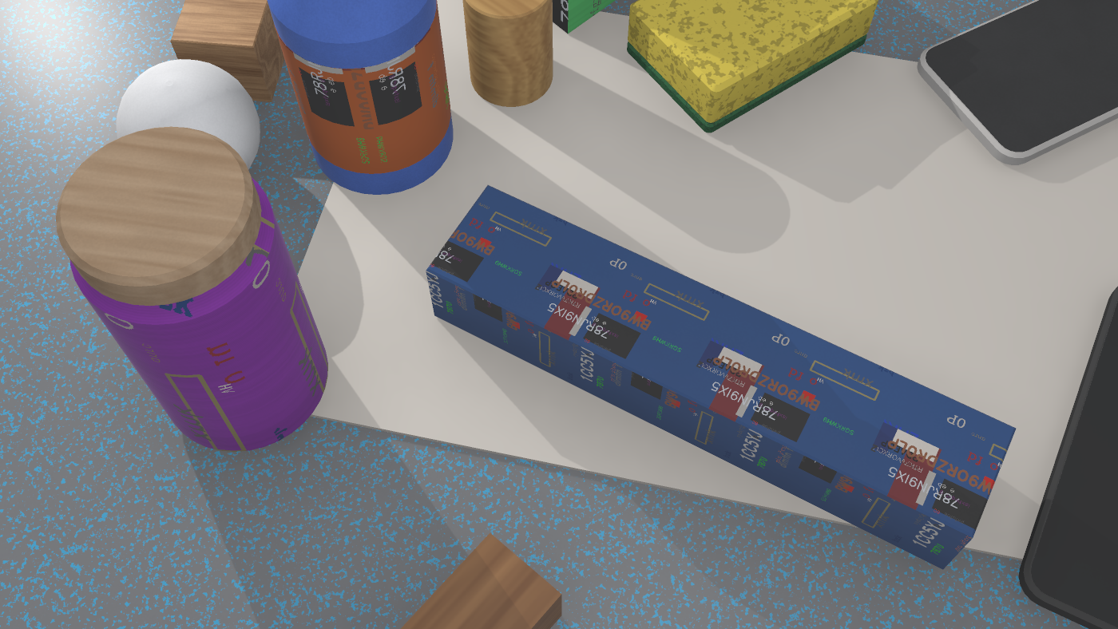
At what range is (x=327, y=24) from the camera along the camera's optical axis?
0.413 metres

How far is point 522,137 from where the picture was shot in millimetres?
511

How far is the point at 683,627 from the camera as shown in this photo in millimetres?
406

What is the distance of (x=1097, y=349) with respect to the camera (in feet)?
1.477

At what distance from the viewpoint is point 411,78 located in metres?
0.444

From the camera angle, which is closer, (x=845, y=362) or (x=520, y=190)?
(x=845, y=362)

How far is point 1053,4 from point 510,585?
0.372 metres

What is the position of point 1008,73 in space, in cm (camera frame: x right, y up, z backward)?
(20.1, 10.8, -51.8)

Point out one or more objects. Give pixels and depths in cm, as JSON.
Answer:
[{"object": "box", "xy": [723, 375], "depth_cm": 41.3}, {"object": "block", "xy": [232, 41], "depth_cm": 49.3}]

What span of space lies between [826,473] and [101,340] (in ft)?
0.936

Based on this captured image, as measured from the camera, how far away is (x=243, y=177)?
0.349 metres

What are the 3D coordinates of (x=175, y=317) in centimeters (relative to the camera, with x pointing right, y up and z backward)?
(-11.5, -0.1, -34.7)

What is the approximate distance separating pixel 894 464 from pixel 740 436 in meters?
0.053

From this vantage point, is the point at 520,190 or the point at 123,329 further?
the point at 520,190

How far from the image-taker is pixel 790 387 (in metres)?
0.410

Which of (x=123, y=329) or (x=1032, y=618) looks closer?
(x=123, y=329)

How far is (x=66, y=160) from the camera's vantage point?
507 millimetres

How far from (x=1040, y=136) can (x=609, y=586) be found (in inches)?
10.69
